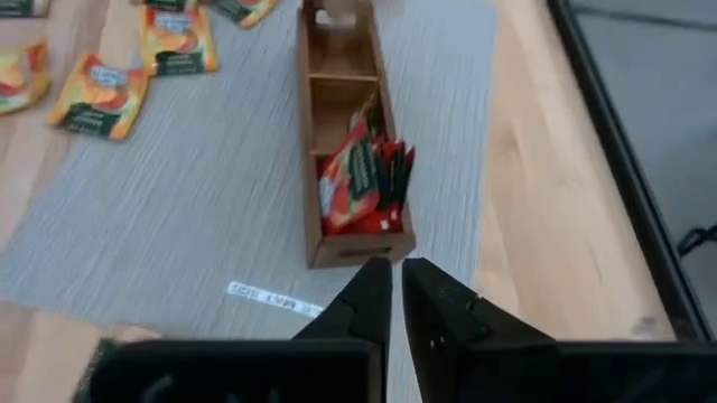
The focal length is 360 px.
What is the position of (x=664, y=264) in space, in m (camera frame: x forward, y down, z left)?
(0.356, 0.061, -0.301)

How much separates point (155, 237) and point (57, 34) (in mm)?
228

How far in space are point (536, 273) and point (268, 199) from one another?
25.6 centimetres

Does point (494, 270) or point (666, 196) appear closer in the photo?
point (494, 270)

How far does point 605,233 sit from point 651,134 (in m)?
1.739

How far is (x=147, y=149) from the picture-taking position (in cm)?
31.0

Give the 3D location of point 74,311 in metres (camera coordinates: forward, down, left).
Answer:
(0.254, 0.077, 0.204)

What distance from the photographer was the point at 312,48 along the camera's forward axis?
1.202 feet

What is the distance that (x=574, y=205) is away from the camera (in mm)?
379

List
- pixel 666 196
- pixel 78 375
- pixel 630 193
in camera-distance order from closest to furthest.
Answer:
pixel 78 375 < pixel 630 193 < pixel 666 196

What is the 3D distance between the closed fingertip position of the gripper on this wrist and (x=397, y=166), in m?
0.156

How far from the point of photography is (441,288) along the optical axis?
0.259ft

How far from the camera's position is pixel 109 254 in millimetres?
273

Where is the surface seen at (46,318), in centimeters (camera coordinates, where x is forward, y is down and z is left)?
(24.9, 8.0, 22.0)

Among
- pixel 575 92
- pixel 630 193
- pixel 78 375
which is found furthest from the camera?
pixel 575 92

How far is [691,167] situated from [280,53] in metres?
2.038

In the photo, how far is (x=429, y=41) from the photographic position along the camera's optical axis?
0.429m

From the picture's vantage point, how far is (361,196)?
0.236 metres

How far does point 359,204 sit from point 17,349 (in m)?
0.248

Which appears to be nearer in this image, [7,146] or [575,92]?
[7,146]

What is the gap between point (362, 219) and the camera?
244 mm

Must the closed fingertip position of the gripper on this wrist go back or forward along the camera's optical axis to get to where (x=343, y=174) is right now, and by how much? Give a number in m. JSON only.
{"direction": "forward", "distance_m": 0.149}

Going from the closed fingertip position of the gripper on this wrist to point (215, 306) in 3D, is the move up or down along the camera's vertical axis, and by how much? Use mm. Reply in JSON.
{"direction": "down", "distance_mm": 60}

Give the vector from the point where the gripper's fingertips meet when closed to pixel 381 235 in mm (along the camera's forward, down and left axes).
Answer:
(140, 4, -3)

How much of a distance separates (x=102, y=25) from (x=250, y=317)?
1.048 feet

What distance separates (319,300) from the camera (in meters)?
0.291
